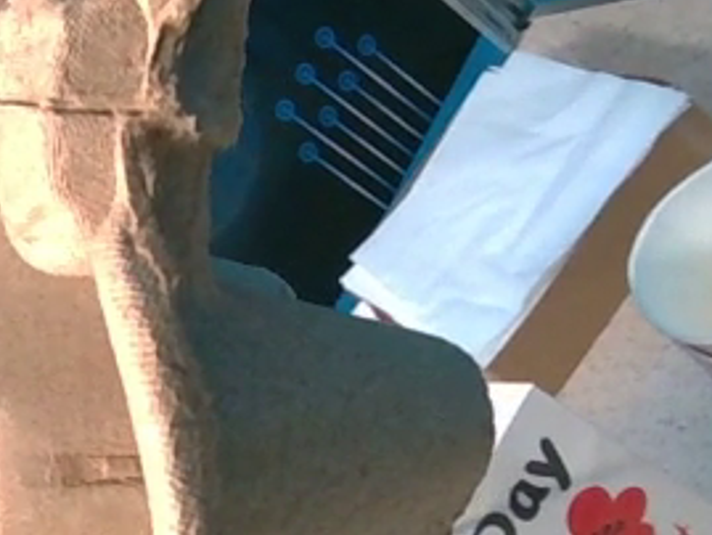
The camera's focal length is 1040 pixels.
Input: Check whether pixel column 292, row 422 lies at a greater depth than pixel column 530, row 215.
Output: No
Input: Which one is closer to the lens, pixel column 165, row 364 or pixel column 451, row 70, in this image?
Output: pixel column 165, row 364
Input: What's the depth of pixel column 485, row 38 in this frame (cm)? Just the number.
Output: 102.8
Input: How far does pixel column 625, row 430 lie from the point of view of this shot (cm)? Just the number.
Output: 64.1
